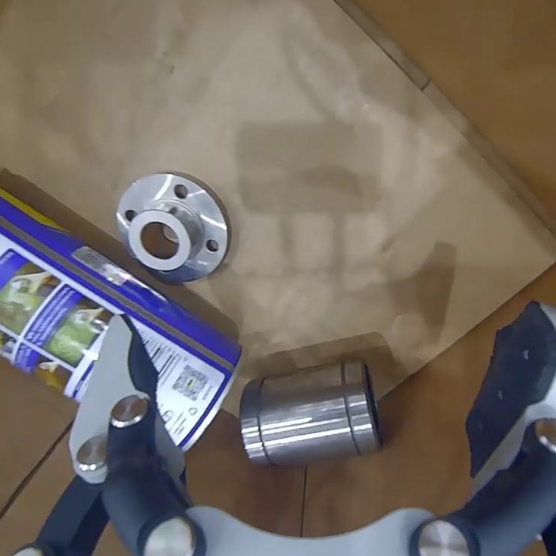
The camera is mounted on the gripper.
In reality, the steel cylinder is 0.05m wide.
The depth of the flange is 0.17m.
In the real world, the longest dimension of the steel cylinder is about 0.07m.
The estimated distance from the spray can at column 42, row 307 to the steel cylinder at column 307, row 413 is 0.13m.
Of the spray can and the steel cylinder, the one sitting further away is the steel cylinder.
